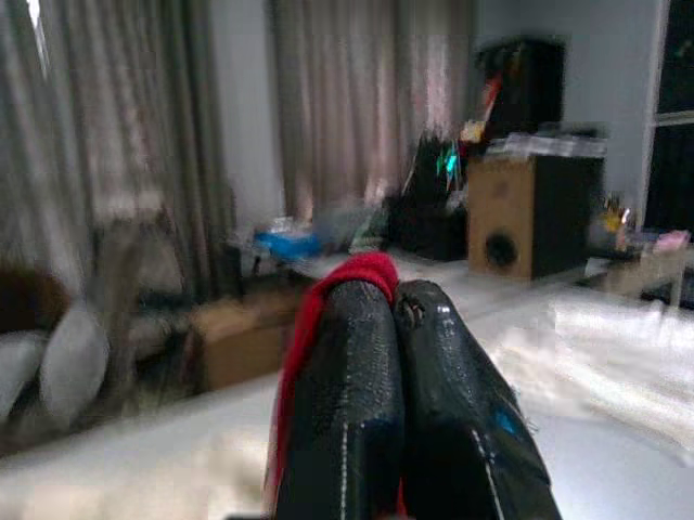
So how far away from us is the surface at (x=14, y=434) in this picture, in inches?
Roughly 40.6 in

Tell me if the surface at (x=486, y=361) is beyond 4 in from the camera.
No

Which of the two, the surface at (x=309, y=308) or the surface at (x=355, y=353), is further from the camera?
The surface at (x=309, y=308)

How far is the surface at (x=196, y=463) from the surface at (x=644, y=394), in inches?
Roughly 24.3 in

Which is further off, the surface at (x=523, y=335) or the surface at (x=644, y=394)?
The surface at (x=523, y=335)

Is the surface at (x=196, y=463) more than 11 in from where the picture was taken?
Yes

